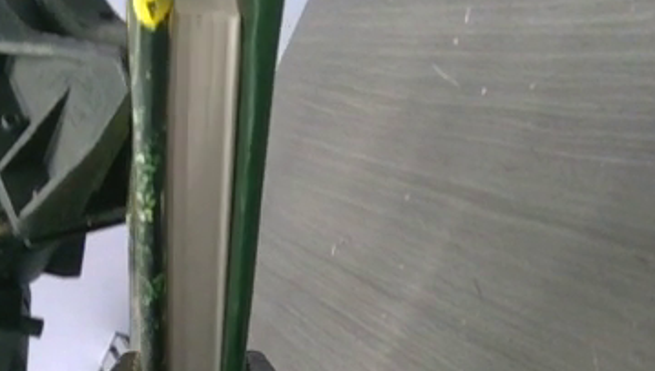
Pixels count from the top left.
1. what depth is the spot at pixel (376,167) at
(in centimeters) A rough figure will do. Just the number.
53
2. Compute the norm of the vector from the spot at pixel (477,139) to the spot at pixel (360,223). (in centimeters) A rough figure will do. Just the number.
10
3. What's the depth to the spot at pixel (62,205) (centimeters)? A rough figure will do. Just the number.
24
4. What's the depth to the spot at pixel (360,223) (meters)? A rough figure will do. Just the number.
0.51
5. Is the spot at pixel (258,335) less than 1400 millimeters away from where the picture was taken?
yep
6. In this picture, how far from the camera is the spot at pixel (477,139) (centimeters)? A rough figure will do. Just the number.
45
